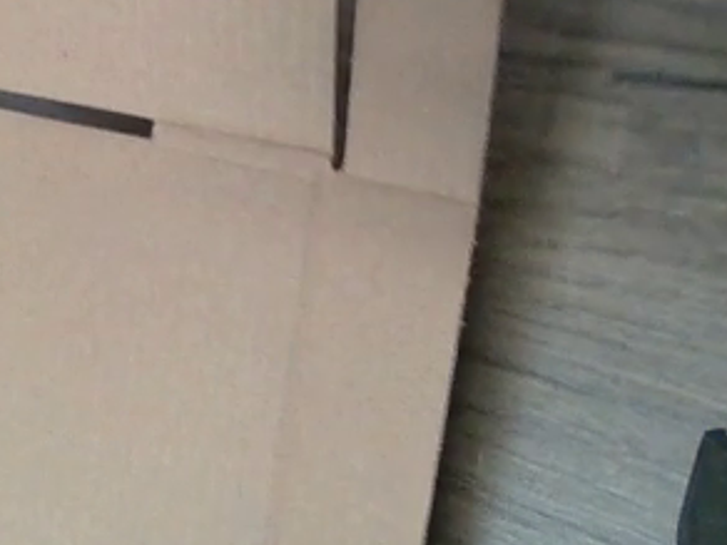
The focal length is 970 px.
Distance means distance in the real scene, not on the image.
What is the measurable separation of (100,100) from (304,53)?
55mm

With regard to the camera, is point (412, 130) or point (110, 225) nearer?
point (412, 130)

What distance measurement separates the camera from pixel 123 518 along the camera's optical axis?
0.22 metres

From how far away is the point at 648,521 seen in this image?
6.60 inches

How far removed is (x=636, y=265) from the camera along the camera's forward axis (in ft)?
0.55

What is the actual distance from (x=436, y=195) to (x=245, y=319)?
0.05 meters

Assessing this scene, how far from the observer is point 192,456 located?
206 millimetres

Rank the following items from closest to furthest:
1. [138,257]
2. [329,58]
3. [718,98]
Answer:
[718,98], [329,58], [138,257]

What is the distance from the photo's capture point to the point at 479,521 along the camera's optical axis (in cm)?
18.3

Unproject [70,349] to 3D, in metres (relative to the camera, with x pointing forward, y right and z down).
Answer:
(0.221, -0.067, 0.018)

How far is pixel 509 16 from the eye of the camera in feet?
0.58

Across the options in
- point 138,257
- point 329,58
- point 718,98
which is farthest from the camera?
point 138,257

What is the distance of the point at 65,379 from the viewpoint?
0.729 feet

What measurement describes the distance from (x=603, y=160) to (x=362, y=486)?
74 mm

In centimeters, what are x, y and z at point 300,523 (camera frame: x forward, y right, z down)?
(19.5, -1.3, 4.8)

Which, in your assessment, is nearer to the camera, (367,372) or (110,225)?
(367,372)

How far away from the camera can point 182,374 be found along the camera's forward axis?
207mm

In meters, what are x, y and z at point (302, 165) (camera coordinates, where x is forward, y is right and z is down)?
(0.190, -0.012, -0.021)

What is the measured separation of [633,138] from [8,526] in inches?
6.61

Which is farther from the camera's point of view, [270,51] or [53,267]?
[53,267]

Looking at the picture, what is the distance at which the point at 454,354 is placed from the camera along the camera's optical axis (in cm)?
17.8
